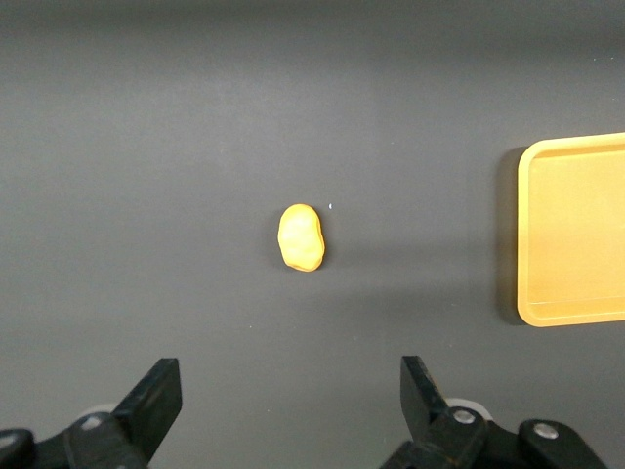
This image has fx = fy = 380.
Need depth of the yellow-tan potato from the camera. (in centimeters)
That's 51.3 centimeters.
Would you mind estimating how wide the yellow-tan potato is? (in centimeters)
6.5 centimeters
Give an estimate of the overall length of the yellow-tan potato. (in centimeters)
It comes to about 9.5 centimeters.
